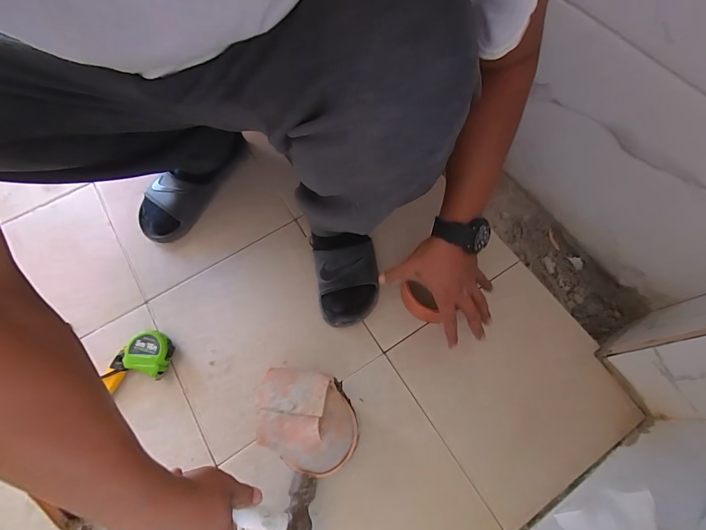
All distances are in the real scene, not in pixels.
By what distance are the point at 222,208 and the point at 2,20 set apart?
49.2 centimetres

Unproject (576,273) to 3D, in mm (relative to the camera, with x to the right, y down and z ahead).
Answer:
(410, 15, 633)

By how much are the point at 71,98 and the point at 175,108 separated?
104 millimetres

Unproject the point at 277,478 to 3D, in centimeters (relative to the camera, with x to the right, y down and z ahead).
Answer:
(-10.7, 30.4, 49.2)

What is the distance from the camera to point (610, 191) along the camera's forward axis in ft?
1.633

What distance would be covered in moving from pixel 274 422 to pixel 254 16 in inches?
16.02

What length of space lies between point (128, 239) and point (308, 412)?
1.559ft

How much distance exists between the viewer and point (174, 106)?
0.398 metres

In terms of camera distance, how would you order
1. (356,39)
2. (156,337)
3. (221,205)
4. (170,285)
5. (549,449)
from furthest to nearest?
(221,205)
(170,285)
(156,337)
(549,449)
(356,39)

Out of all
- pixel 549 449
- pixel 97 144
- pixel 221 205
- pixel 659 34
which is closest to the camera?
pixel 659 34

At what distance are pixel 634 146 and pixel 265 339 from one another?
59.4 cm

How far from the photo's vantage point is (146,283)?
61.3 centimetres

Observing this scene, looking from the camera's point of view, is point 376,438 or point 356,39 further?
point 376,438

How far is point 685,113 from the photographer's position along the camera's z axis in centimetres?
37.1

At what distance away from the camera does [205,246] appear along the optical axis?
0.656 metres

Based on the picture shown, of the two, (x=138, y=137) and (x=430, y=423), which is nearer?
(x=138, y=137)

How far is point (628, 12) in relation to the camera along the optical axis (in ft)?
1.268

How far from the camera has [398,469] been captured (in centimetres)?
50.5

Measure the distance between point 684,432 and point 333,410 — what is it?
0.460 meters

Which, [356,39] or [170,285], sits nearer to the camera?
[356,39]

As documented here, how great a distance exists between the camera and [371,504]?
487 mm

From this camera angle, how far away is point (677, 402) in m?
0.456

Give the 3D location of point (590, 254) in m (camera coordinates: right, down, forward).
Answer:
(0.422, -0.018, 0.613)
